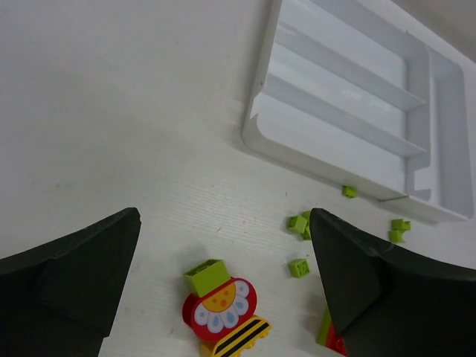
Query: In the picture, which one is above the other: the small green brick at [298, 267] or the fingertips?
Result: The fingertips
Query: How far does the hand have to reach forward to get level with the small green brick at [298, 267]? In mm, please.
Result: 42 millimetres
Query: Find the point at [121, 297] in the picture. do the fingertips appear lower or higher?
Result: Higher
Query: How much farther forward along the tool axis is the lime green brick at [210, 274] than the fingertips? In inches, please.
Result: 0.5 inches
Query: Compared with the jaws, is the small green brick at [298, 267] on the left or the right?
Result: Right
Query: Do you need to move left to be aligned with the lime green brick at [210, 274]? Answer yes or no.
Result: Yes
